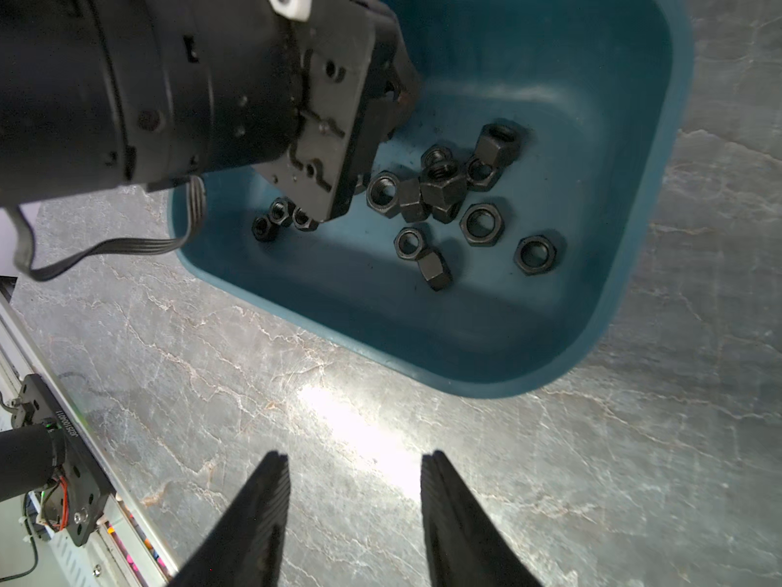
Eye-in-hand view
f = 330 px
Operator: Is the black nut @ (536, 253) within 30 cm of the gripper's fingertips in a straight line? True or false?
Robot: true
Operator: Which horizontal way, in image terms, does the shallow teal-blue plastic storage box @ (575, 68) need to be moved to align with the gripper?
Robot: left
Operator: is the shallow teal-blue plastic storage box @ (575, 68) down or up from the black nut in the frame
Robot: up
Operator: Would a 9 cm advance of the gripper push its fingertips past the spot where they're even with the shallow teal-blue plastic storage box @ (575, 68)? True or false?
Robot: false
